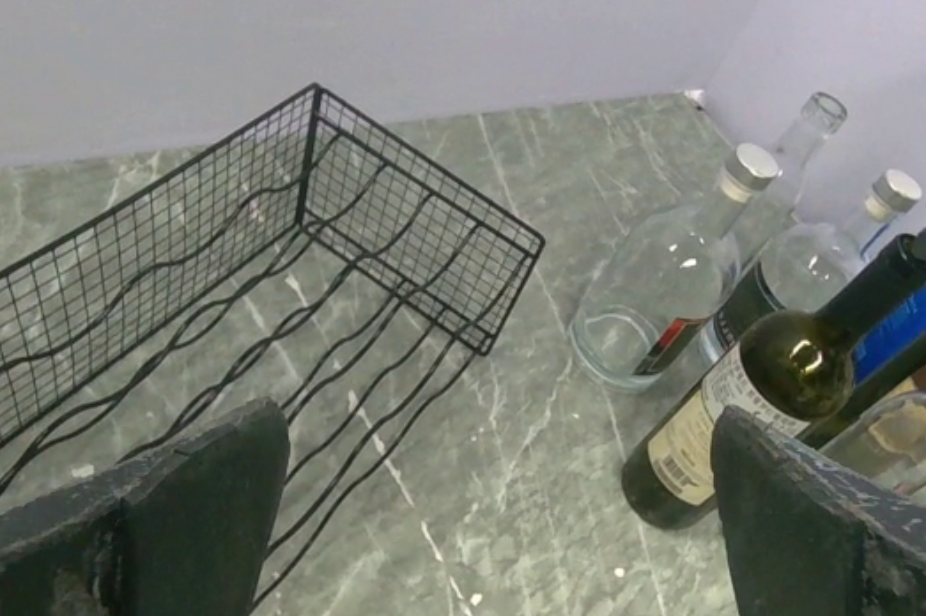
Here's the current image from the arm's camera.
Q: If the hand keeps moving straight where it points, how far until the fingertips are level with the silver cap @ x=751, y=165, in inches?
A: 12.7 inches
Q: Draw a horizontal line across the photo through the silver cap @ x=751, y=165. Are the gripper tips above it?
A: No
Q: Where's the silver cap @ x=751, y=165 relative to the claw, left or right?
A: Right
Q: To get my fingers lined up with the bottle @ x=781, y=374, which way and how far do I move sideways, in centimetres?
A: Right: 15.7 centimetres
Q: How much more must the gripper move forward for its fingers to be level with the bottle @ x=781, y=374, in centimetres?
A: 18.8 centimetres
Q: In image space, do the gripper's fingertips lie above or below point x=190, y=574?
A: Above
